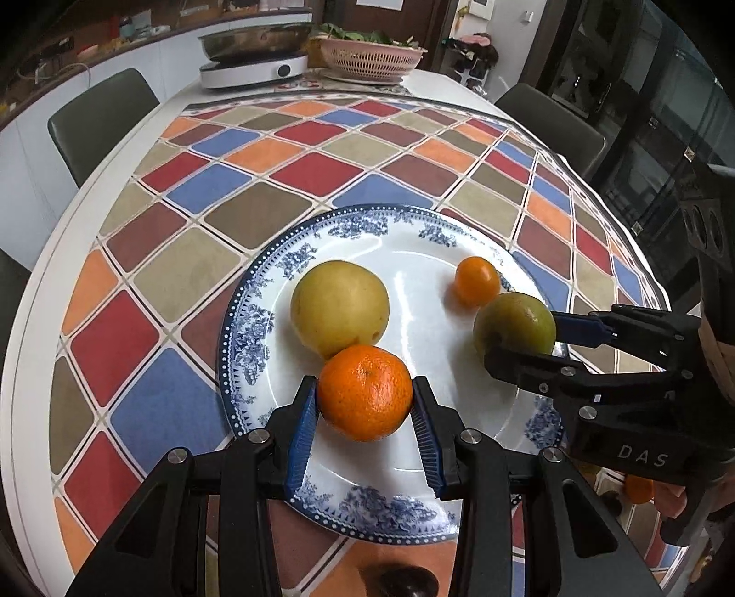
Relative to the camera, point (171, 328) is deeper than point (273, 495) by 8 cm.
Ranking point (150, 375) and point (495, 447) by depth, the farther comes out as point (150, 375).
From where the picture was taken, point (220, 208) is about 20 cm away.
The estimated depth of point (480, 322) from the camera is 15 cm.
